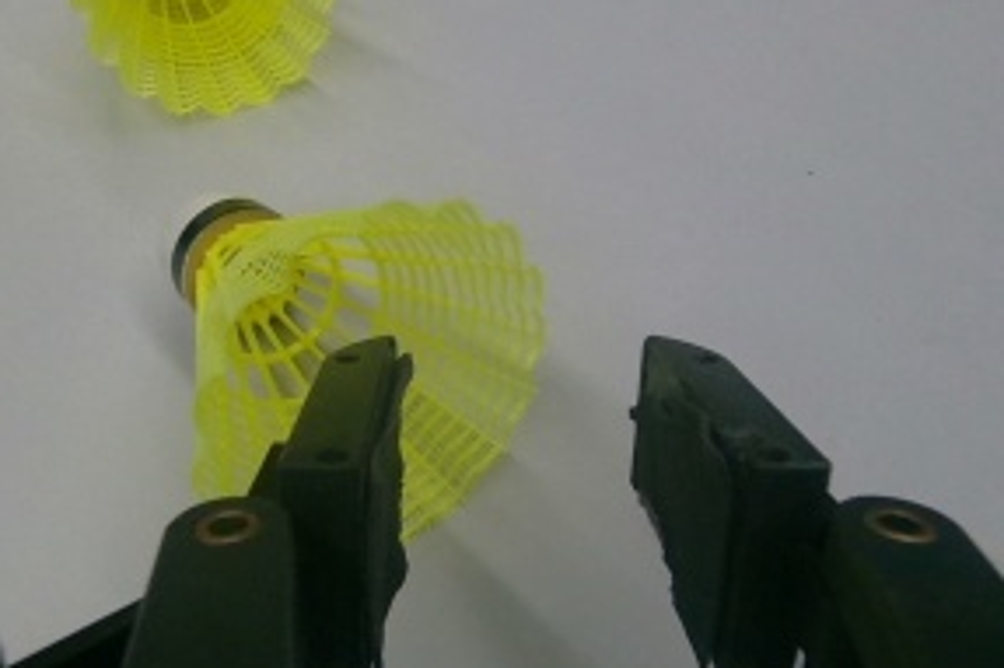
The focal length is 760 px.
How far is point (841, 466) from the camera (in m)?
0.152
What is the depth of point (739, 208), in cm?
19.4
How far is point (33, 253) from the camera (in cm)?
18.0
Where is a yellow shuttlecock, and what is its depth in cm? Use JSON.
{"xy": [204, 1], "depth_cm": 22.5}
